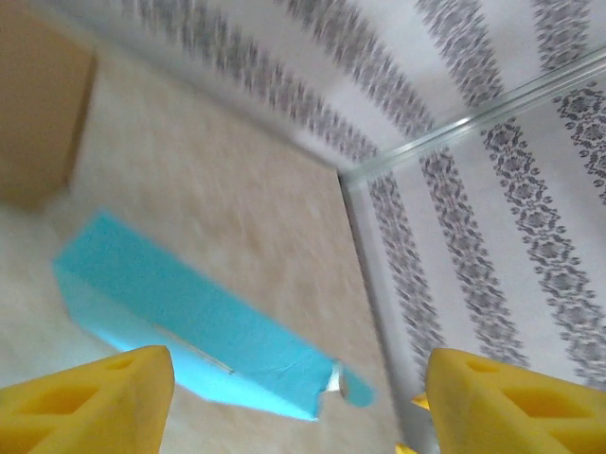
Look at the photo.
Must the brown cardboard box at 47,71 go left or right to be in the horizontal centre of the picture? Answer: right
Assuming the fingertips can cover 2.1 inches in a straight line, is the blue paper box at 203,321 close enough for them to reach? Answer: no
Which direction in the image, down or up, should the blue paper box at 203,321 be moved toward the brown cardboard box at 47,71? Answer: up
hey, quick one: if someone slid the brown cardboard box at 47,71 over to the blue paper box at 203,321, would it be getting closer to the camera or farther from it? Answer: closer
